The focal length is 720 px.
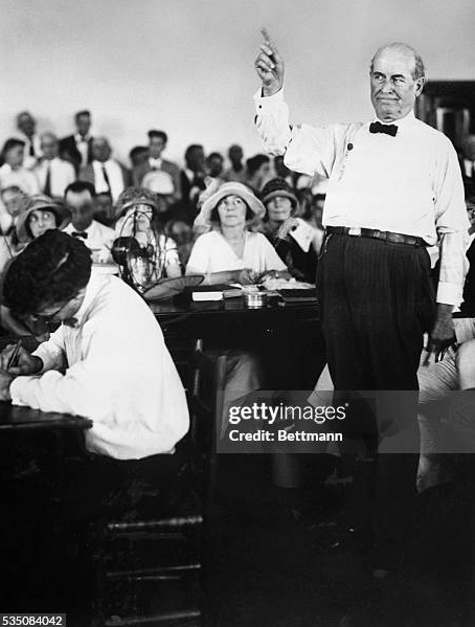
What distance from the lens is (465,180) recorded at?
2.50 metres

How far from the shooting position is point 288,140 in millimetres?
2435

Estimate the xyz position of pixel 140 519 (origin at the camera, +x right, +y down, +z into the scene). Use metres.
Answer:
(-0.28, 0.60, 2.08)

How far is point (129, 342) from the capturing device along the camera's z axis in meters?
2.15

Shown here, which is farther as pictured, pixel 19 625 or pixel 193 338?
pixel 193 338

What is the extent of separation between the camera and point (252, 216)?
3695 millimetres

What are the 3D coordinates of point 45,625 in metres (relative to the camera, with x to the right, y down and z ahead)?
(-0.59, 0.95, 2.19)

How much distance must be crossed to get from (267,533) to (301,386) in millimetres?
521

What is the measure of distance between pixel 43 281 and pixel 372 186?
1.11m

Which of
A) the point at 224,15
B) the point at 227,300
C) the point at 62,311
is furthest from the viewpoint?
the point at 227,300

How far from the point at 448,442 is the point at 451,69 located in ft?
4.28

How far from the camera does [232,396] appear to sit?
2.42 metres

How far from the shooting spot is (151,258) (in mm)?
3057

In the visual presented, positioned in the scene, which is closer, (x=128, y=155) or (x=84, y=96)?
(x=84, y=96)

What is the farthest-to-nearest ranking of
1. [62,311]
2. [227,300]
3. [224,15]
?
[227,300] > [224,15] > [62,311]

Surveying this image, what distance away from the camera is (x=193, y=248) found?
3.51 metres

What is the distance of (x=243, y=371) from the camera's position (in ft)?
8.70

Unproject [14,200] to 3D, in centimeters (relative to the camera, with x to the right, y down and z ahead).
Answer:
(-93, -47, 299)

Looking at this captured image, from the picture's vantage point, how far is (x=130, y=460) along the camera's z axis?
2186 mm

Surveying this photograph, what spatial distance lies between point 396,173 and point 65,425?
4.40ft

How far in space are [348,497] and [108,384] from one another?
0.98m

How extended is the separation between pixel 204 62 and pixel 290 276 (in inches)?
42.4

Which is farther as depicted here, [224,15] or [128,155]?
[128,155]
